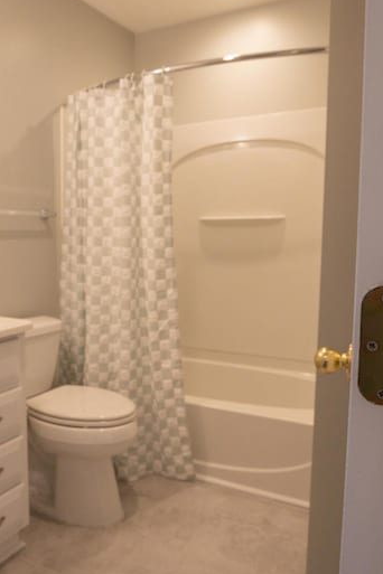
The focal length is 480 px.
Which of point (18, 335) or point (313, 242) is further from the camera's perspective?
point (313, 242)

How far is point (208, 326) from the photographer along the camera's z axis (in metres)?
3.11

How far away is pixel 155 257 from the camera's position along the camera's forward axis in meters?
2.31

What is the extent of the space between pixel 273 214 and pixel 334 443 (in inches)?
69.7

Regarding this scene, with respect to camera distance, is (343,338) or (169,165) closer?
(343,338)

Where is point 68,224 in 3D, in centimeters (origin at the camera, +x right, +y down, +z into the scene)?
(-62, -31, 239)

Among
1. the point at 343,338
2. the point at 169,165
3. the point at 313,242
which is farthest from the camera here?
the point at 313,242

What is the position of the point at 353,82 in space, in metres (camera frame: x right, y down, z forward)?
(0.41, -0.52, 1.26)

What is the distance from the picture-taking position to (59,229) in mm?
2565

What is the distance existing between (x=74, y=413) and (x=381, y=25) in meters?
1.77

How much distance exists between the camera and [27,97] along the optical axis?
2.33m

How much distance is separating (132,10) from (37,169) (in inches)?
44.9

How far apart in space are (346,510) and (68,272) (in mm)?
2076

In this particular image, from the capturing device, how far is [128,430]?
6.37 ft

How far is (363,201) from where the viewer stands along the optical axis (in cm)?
44

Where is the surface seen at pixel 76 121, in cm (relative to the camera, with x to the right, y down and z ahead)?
(-57, -82, 237)

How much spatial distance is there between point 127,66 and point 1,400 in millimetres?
2321

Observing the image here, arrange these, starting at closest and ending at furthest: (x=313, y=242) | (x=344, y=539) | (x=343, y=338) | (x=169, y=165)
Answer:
(x=344, y=539), (x=343, y=338), (x=169, y=165), (x=313, y=242)

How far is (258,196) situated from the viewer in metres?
2.94

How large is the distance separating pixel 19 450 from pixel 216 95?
2281 millimetres

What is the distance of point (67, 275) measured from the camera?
2.39 metres

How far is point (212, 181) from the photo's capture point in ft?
9.95

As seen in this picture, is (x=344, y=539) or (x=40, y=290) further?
(x=40, y=290)
